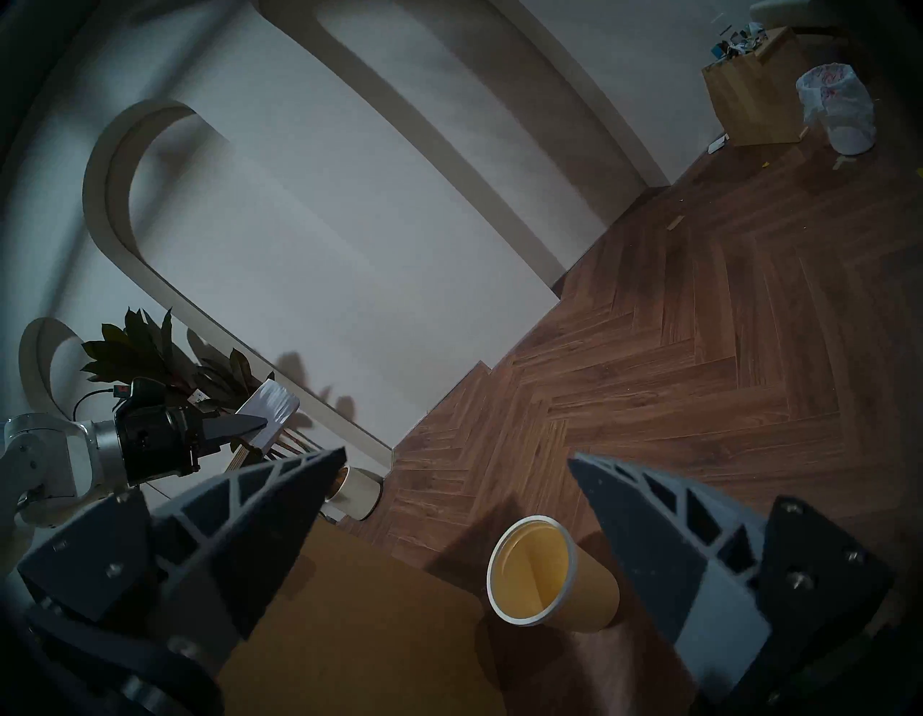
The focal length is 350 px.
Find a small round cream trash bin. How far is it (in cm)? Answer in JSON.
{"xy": [543, 580], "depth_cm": 74.0}
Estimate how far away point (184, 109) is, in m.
1.337
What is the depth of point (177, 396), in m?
1.404
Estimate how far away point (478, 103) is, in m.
1.531
